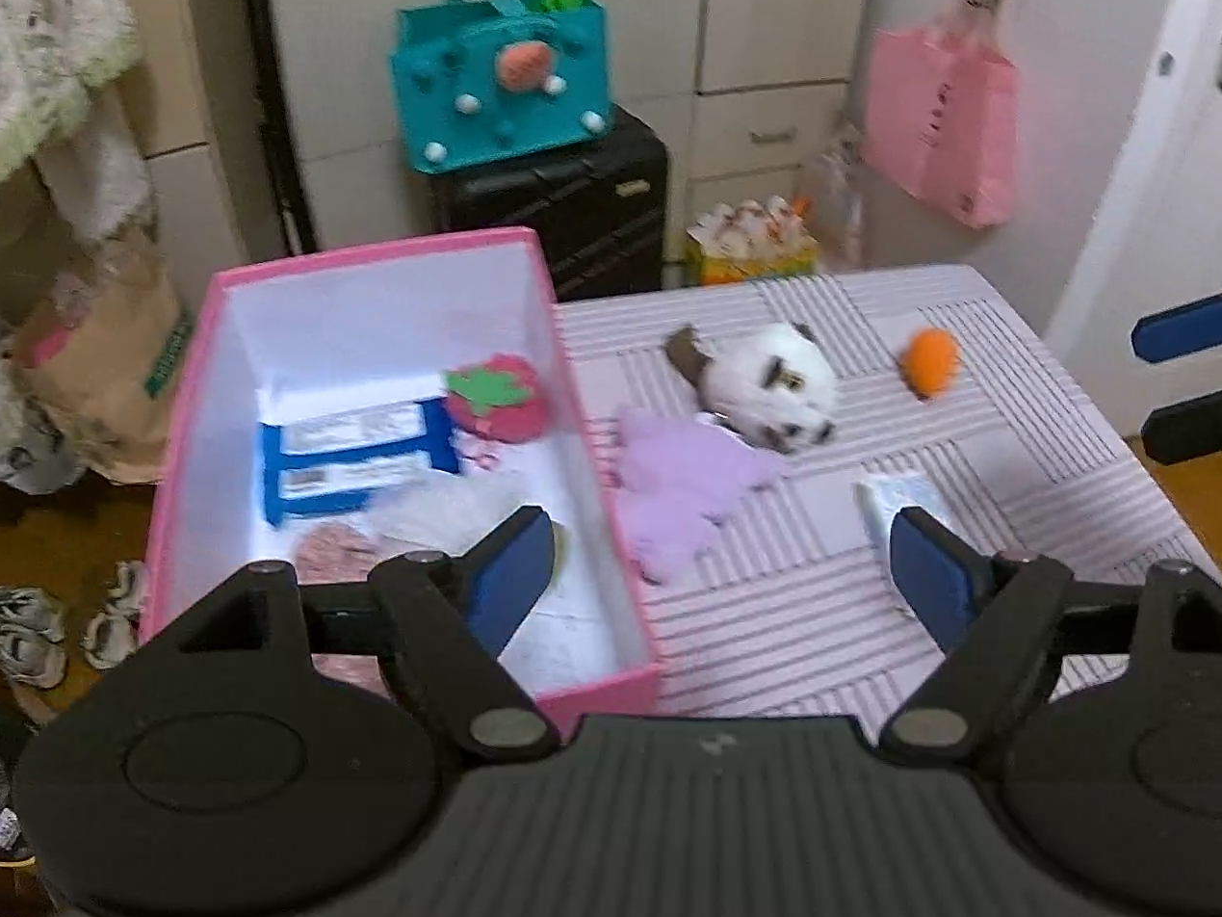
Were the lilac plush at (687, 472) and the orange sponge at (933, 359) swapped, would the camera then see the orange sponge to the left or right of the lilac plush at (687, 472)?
left

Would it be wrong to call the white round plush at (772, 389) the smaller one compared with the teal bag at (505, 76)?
no

